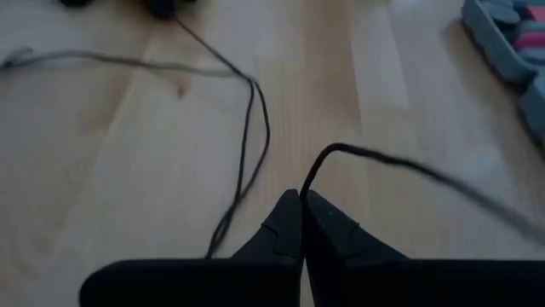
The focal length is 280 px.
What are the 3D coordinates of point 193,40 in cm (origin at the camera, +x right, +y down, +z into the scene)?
(-6.7, -9.6, 23.2)

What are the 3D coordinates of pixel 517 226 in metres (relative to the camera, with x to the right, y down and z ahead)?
(0.156, 0.046, 0.177)

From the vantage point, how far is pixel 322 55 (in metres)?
0.240

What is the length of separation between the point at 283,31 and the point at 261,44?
0.096ft

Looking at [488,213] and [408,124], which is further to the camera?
[408,124]

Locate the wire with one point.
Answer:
[308,182]

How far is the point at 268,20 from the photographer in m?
0.258

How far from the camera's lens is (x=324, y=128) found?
0.200 m

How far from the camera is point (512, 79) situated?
0.241 meters

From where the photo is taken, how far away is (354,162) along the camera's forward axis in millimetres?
188

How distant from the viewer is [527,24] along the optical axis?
26.6cm

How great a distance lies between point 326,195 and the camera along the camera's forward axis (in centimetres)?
17.3

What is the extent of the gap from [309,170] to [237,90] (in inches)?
3.25

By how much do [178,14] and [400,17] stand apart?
221 mm

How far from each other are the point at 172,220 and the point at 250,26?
0.184m

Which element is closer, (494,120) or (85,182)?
(85,182)

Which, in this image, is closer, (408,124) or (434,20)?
(408,124)

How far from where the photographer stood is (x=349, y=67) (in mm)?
237
